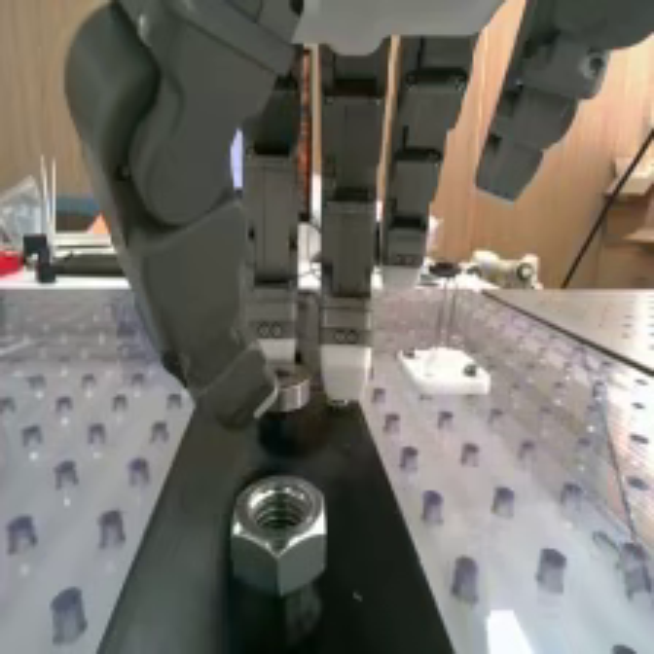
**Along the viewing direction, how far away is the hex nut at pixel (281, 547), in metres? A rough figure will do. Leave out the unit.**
0.07

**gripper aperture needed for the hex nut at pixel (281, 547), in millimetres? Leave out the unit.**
18

